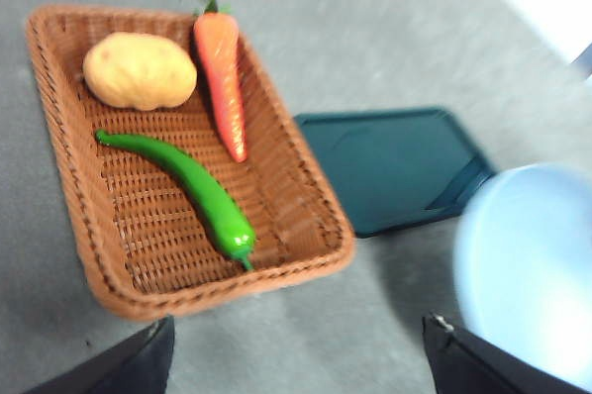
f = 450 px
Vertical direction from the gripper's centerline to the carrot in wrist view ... up
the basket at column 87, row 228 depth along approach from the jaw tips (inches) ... 6.0
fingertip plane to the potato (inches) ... 10.9
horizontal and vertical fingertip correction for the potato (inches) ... 5.2 left, 2.8 up
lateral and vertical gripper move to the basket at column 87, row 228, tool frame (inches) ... 5.3 left, 0.9 down
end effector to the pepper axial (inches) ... 9.3
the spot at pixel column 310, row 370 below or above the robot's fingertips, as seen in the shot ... below
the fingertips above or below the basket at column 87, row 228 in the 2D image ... below
